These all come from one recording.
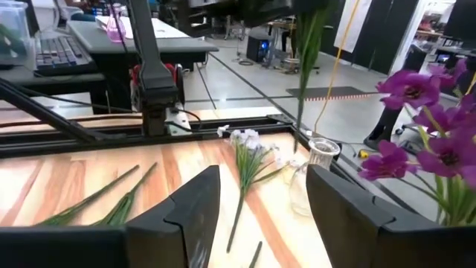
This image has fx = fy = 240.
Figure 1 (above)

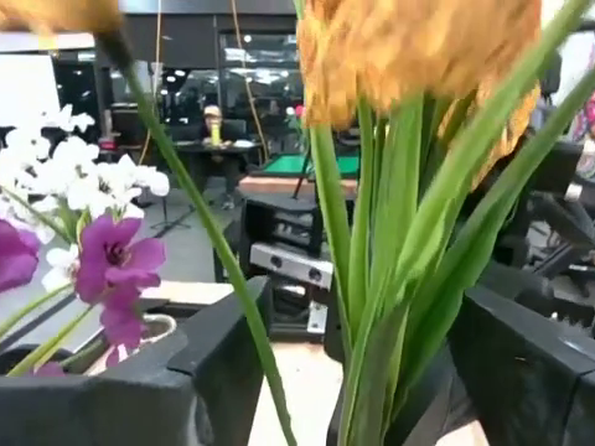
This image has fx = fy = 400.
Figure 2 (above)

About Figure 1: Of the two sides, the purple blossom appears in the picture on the right.
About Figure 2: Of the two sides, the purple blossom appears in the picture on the left.
